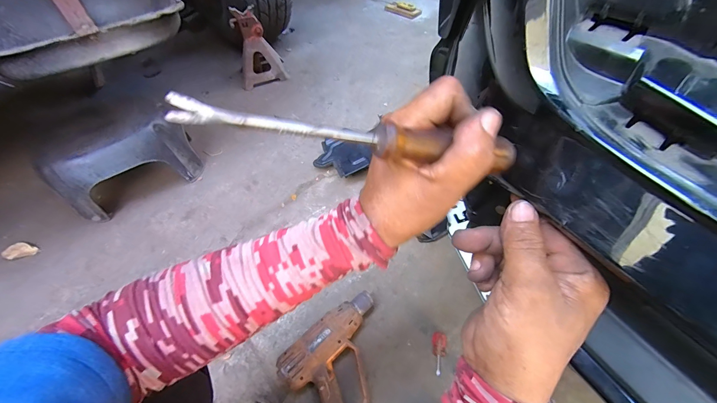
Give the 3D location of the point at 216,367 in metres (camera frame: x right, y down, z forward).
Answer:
(-0.306, 0.358, 0.652)

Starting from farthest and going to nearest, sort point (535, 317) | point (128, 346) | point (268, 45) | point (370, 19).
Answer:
point (370, 19)
point (268, 45)
point (128, 346)
point (535, 317)

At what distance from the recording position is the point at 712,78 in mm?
147

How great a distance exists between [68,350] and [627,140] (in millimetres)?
334

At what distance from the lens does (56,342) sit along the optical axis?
6.91 inches

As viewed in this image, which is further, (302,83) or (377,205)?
(302,83)

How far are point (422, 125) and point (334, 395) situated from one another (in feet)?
1.825

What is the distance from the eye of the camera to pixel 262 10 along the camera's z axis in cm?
124.5

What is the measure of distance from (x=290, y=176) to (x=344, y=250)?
0.807 metres

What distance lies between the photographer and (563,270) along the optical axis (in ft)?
0.616

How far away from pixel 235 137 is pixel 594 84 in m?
1.070

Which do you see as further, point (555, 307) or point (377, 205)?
point (377, 205)

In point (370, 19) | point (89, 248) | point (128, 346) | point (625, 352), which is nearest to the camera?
point (128, 346)

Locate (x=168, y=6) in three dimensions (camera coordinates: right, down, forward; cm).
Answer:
(-44.4, -45.5, 70.7)

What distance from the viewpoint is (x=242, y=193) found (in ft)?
3.147

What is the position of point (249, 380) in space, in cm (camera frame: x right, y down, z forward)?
(-22.5, 37.1, 62.9)

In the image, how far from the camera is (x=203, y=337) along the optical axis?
21.3cm

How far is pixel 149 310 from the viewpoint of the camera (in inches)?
8.03

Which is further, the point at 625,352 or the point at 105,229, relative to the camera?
the point at 105,229

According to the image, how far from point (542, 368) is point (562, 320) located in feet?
0.098

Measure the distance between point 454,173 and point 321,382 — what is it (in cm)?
54.9

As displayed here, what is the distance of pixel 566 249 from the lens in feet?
0.638

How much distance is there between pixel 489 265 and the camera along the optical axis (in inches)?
8.49
